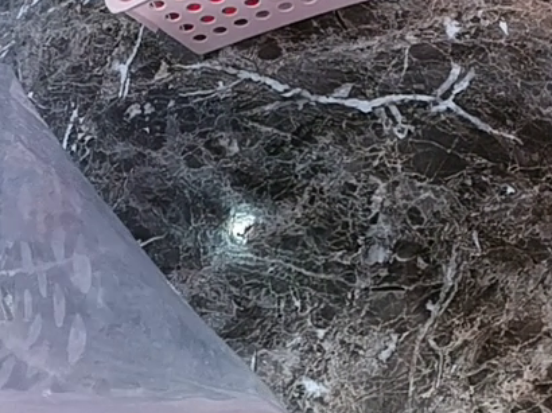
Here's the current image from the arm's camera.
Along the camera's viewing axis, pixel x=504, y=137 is 220 millimetres out.
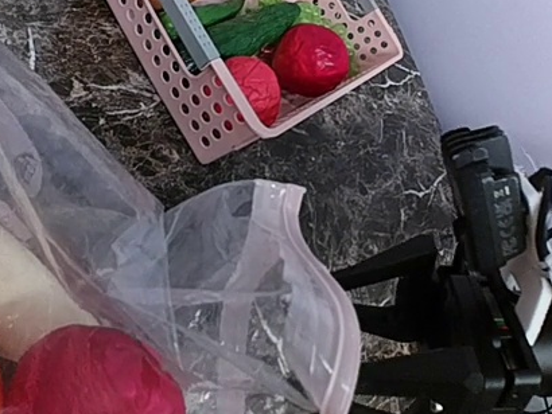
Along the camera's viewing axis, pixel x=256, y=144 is 415 millimetres out.
